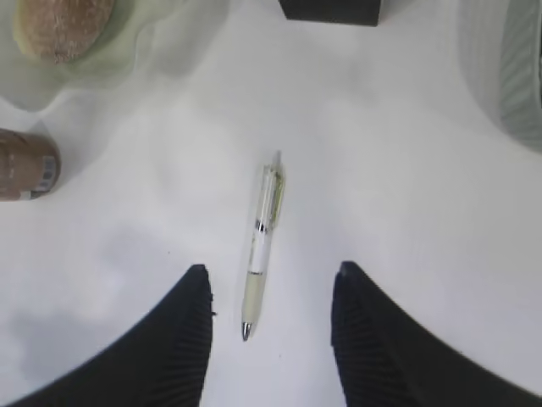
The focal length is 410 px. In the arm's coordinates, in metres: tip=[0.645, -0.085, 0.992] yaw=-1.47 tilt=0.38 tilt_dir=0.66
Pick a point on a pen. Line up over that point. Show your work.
Pen: at (269, 201)
Where the gripper would land: (319, 193)
Gap right in the picture ≈ -0.038 m
Gap up in the picture ≈ -0.006 m
Picture right, in the arm's axes = (cos(yaw), sin(yaw)) = (cos(-1.47), sin(-1.47)) = (0.101, -0.995)
Picture up, in the arm's axes = (-sin(yaw), cos(yaw)) = (0.995, 0.101)
Move = gap right × picture right + gap up × picture up = -0.038 × (0.101, -0.995) + (-0.006) × (0.995, 0.101) = (-0.010, 0.037) m
New position = tip + move = (0.645, -0.085) + (-0.010, 0.037) = (0.635, -0.048) m
Length of the move = √((-0.010)² + 0.037²) = 0.038 m
Already lined up (within 0.02 m)? 0.038 ≥ 0.02, so no
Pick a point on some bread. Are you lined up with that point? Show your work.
Bread: at (53, 30)
Where the gripper would land: (319, 193)
Gap right in the picture ≈ -0.195 m
Gap up in the picture ≈ 0.121 m
Picture right, in the arm's axes = (cos(yaw), sin(yaw)) = (cos(-1.47), sin(-1.47)) = (0.101, -0.995)
Picture up, in the arm's axes = (-sin(yaw), cos(yaw)) = (0.995, 0.101)
Move = gap right × picture right + gap up × picture up = -0.195 × (0.101, -0.995) + 0.121 × (0.995, 0.101) = (0.101, 0.206) m
New position = tip + move = (0.645, -0.085) + (0.101, 0.206) = (0.746, 0.121) m
Length of the move = √(0.101² + 0.206²) = 0.229 m
Lined up (within 0.02 m)? 0.229 ≥ 0.02, so no
